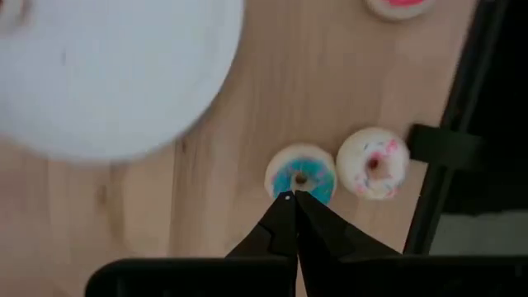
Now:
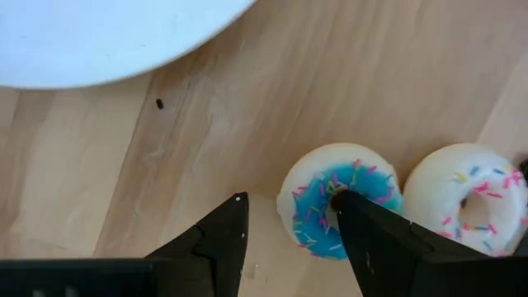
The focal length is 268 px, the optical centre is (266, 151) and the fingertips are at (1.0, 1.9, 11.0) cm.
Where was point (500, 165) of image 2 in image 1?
[382, 140]
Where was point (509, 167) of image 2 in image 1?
[389, 140]
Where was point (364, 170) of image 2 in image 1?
[307, 160]
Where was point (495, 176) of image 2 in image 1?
[379, 147]
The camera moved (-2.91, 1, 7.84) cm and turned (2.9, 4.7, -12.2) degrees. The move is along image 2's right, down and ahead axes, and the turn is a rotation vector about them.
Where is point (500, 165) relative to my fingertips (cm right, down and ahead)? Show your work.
In image 1: (382, 140)
Lens distortion: small
With the camera's turn undone = (382, 140) rotated by (-2.9, -4.7, 12.2) degrees = (355, 175)
Parallax in x = 355 - 500 = -145 px
Pixels from centre = 355 - 266 = 89 px
Depth = (focal length * move right - pixels from centre * move ahead) / parallax = (268 * (-2.91) - 89 * 7.84) / (-145) = (-779.88 - 697.76) / (-145) = -1477.64 / (-145) = 10.2 cm
Right of the camera ~ 9.1 cm
Down from the camera ~ 0.6 cm
Offset = (right, down, depth) - fingertips = (9.1, 0.6, 10.2) - (1.0, 1.9, 11.0) = (8.1, -1.3, -0.8) cm
Would closing now pinch that exact spot? no
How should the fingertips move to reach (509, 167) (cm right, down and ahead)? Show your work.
In image 1: (389, 140)
Lens distortion: small
With the camera's turn undone = (389, 140) rotated by (-2.9, -4.7, 12.2) degrees = (362, 177)
Parallax in x = 362 - 509 = -147 px
Pixels from centre = 362 - 266 = 96 px
Depth = (focal length * move right - pixels from centre * move ahead) / parallax = (268 * (-2.91) - 96 * 7.84) / (-147) = (-779.88 - 752.64) / (-147) = -1532.52 / (-147) = 10.4 cm
Right of the camera ~ 9.6 cm
Down from the camera ~ 0.7 cm
Offset = (right, down, depth) - fingertips = (9.6, 0.7, 10.4) - (1.0, 1.9, 11.0) = (8.6, -1.2, -0.6) cm
Would closing now pinch that exact spot? no
